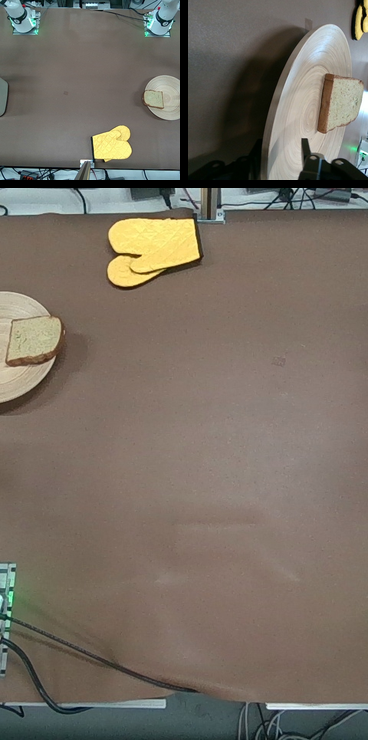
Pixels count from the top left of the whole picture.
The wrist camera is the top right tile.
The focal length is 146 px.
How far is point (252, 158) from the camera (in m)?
0.124
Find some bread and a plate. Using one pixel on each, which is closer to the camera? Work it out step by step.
Bread: pixel (341, 101), depth: about 30.3 cm
Plate: pixel (298, 97), depth: about 20.6 cm
Comparison: 20.6 < 30.3
Closer to the camera: plate
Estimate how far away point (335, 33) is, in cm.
21.5
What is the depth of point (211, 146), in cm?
12.4
